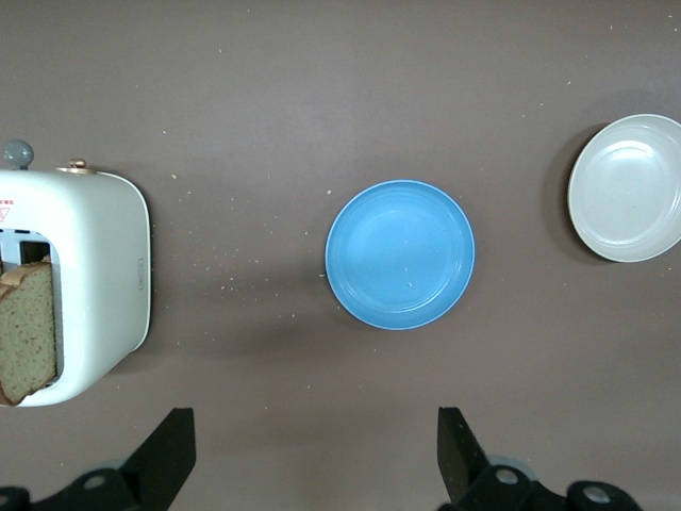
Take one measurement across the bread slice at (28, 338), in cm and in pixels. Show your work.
Actual size ≈ 11.1 cm
Edge pixels: (28, 264), (28, 394)
Size in the image = 394 - 264 = 130 px
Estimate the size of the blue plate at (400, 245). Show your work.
Actual size ≈ 19.9 cm
Edge pixels: (400, 180), (400, 329)
Size in the image = 329 - 180 = 149 px
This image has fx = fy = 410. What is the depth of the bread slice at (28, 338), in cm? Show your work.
Depth = focal length * actual size / size in the image = 410 * 11.1 / 130 = 35.0 cm
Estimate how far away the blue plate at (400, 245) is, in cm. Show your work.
Depth = focal length * actual size / size in the image = 410 * 19.9 / 149 = 54.8 cm
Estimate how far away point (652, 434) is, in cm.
64.9
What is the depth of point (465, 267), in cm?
55.5
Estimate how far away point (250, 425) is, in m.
0.585
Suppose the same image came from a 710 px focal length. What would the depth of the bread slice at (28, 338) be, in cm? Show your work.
Depth = focal length * actual size / size in the image = 710 * 11.1 / 130 = 60.6 cm
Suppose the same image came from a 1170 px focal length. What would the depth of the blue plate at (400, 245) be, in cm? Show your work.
Depth = focal length * actual size / size in the image = 1170 * 19.9 / 149 = 156.3 cm
